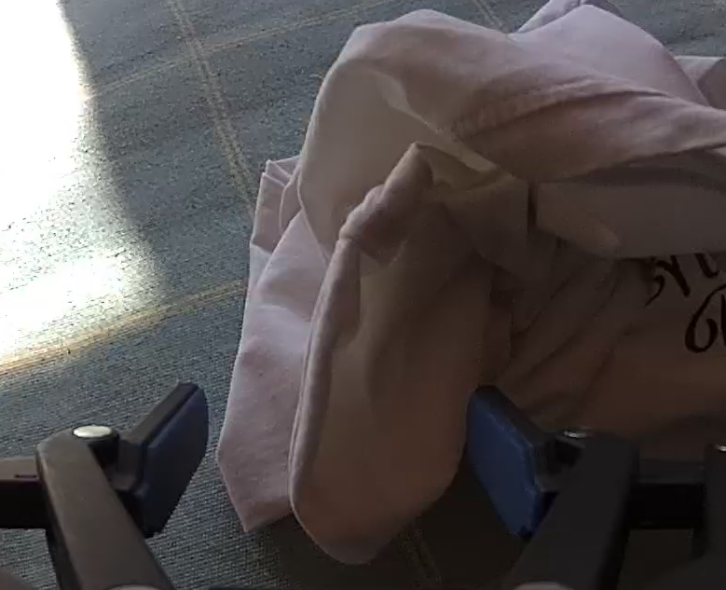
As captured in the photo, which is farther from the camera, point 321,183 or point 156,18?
point 156,18

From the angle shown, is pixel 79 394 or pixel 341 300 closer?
pixel 341 300

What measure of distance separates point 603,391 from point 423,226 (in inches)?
3.16

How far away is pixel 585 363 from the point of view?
20.3cm

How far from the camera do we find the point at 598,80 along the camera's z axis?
149mm

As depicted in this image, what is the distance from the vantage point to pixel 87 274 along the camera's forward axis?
277mm

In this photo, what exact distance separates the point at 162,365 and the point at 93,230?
0.256 ft

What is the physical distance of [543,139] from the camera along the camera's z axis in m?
0.15

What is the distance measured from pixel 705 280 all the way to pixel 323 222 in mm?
119

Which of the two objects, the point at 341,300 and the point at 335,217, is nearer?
the point at 341,300

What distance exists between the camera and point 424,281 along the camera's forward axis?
180 millimetres

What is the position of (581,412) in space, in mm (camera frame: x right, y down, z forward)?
(67, 37, 204)

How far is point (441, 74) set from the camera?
6.45 inches

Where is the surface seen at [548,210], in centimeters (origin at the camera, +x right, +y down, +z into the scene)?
(4.7, -2.1, 16.9)

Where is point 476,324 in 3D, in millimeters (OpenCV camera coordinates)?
(32, 9, 195)

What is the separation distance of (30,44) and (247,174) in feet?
0.65

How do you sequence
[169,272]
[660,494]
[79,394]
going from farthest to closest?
[169,272] > [79,394] > [660,494]

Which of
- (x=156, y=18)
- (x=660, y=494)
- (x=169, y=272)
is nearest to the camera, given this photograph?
(x=660, y=494)

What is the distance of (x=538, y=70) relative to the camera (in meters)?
0.15

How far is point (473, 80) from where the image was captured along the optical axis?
0.16m

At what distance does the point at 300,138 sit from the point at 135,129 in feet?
0.28

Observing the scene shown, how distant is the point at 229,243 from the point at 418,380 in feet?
0.42

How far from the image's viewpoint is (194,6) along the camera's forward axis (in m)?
0.38
